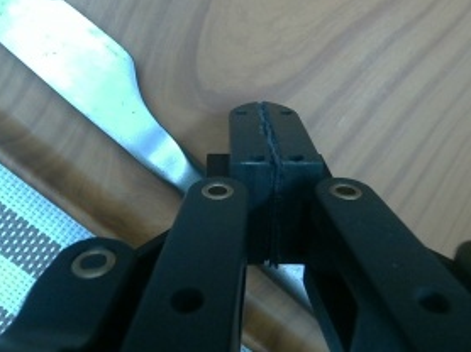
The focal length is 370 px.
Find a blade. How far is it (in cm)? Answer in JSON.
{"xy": [77, 60], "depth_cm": 10.5}
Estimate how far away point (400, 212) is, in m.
0.12
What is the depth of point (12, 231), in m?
0.10
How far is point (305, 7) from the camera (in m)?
0.12
